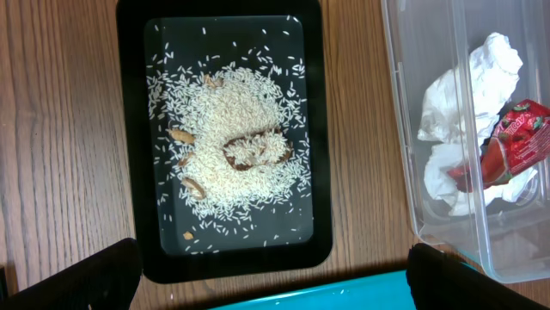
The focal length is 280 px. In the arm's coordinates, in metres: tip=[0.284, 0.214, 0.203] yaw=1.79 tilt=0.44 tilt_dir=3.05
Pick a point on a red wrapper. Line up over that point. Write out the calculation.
Red wrapper: at (518, 149)
Spot straight below the gripper: (247, 180)
Error right in the image ≈ 0.292 m
Error up in the image ≈ 0.038 m
Image right, in the arm's axes = (cos(yaw), sin(yaw)) = (cos(1.79), sin(1.79)) = (-0.217, 0.976)
Image up, in the arm's axes = (-sin(yaw), cos(yaw)) = (-0.976, -0.217)
Move = error right × image right + error up × image up = 0.292 × (-0.217, 0.976) + 0.038 × (-0.976, -0.217) = (-0.100, 0.277) m
New position = tip + move = (0.284, 0.214) + (-0.100, 0.277) = (0.184, 0.491) m
Length of the move = √((-0.100)² + 0.277²) = 0.294 m
Lined up before the move (within 0.02 m)? 0.294 ≥ 0.02, so no
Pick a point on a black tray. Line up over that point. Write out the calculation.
Black tray: at (301, 249)
Spot straight below the gripper: (247, 180)
Error right in the image ≈ 0.061 m
Error up in the image ≈ -0.077 m
Image right, in the arm's axes = (cos(yaw), sin(yaw)) = (cos(1.79), sin(1.79)) = (-0.217, 0.976)
Image up, in the arm's axes = (-sin(yaw), cos(yaw)) = (-0.976, -0.217)
Move = error right × image right + error up × image up = 0.061 × (-0.217, 0.976) + (-0.077) × (-0.976, -0.217) = (0.062, 0.076) m
New position = tip + move = (0.284, 0.214) + (0.062, 0.076) = (0.346, 0.290) m
Length of the move = √(0.062² + 0.076²) = 0.098 m
Lined up before the move (within 0.02 m)? 0.098 ≥ 0.02, so no
